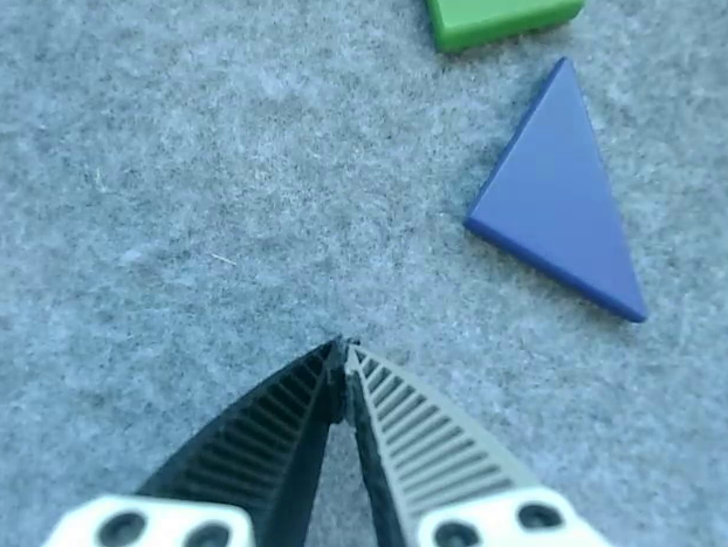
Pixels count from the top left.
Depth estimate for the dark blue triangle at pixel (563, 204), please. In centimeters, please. 12.1 cm
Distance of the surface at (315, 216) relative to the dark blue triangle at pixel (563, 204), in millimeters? 59 mm
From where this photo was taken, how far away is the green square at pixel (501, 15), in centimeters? 12.5 cm
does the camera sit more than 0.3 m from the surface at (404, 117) no
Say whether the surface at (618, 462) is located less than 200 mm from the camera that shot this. yes
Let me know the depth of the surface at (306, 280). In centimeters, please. 13.2 cm
